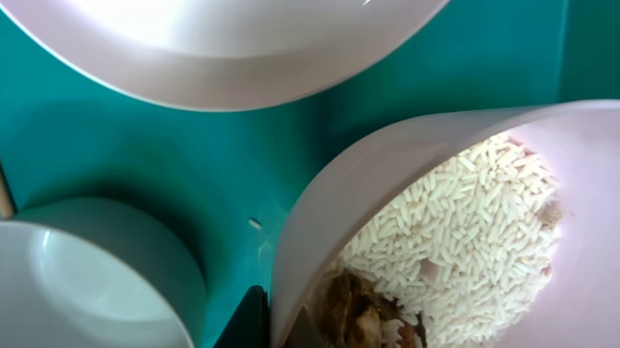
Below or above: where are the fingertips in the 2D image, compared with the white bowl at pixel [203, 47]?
Below.
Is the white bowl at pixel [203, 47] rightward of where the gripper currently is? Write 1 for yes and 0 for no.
0
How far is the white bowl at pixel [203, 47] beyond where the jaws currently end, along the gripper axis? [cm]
6.9 cm.
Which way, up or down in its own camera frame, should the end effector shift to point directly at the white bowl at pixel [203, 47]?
Up.
